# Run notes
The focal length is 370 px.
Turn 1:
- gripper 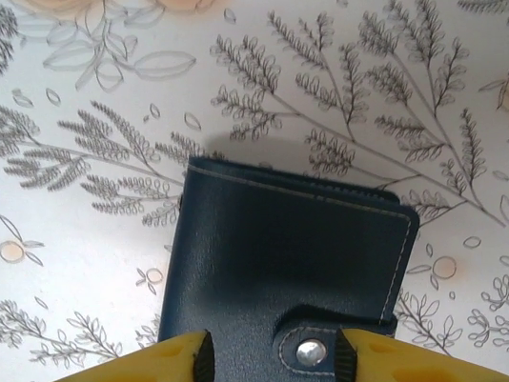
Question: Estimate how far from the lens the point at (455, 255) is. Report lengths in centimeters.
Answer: 13.5 centimetres.

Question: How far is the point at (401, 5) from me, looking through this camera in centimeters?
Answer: 12.4 centimetres.

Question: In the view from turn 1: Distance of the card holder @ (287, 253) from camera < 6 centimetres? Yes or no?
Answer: No.

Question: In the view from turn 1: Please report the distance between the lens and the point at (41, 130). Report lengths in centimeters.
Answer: 13.1 centimetres.

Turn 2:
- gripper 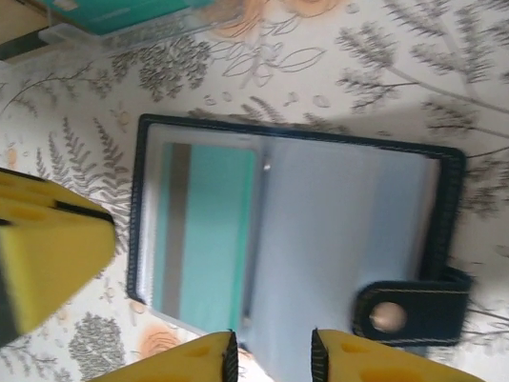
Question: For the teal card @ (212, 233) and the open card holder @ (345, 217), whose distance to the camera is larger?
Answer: The teal card.

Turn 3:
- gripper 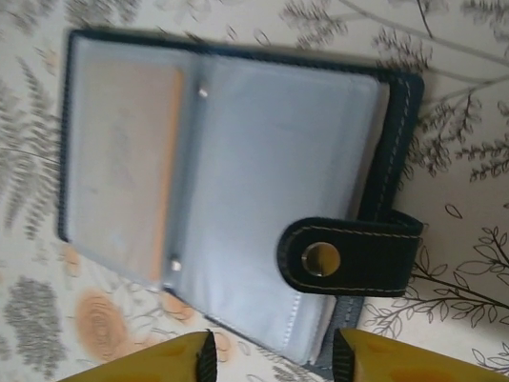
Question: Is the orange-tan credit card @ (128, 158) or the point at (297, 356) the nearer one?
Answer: The point at (297, 356).

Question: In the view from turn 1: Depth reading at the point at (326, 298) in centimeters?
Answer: 11.6 centimetres.

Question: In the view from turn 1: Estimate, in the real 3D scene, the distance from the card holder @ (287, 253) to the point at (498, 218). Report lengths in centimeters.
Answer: 8.3 centimetres.

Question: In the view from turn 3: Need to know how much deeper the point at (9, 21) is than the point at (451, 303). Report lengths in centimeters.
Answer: 9.5 centimetres.

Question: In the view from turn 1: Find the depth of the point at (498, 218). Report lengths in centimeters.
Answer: 13.3 centimetres.

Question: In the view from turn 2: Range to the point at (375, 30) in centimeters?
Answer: 14.1 centimetres.

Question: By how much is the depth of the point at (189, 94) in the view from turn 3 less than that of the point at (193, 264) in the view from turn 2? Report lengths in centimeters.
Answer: 3.8 centimetres.

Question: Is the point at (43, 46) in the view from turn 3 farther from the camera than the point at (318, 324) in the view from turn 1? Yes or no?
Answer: Yes.

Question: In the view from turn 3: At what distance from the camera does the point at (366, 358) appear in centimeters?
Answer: 7.1 centimetres.

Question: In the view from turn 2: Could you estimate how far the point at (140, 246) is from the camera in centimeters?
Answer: 20.7 centimetres.

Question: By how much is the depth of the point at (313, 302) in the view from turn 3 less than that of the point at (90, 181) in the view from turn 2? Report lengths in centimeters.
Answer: 11.4 centimetres.

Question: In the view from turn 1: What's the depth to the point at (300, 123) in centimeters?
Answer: 13.0 centimetres.

